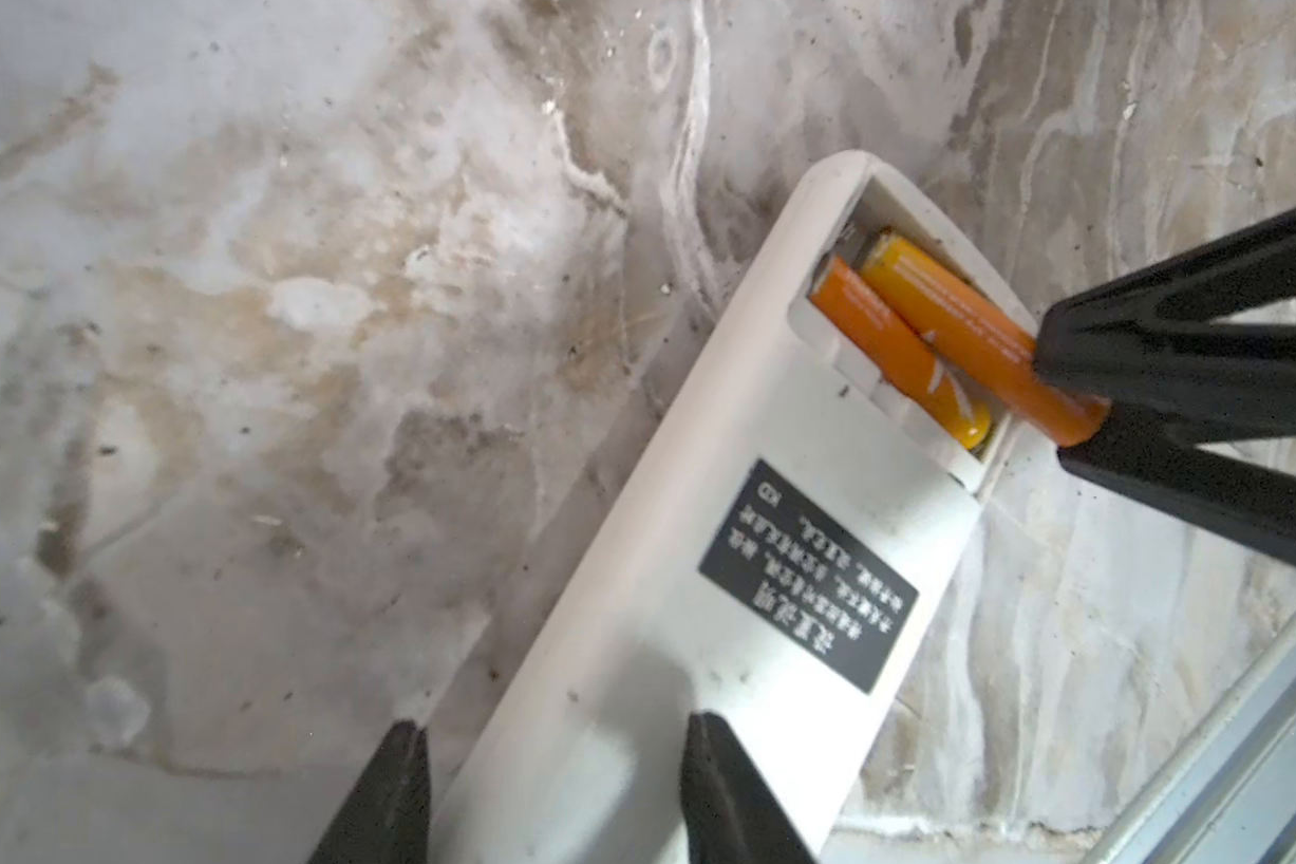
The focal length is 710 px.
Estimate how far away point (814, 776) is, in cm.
10.4
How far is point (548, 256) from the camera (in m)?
0.109
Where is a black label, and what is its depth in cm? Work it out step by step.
Pixel: (789, 562)
Opposite edges: (776, 626), (846, 533)
Apparent size = √((846 - 776)² + (626 - 533)²) = 116 px
True size ≈ 1.7 cm
Depth = focal length · true size / apparent size = 710 · 1.7 / 116 = 10.4 cm
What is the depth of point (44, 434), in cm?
8.7
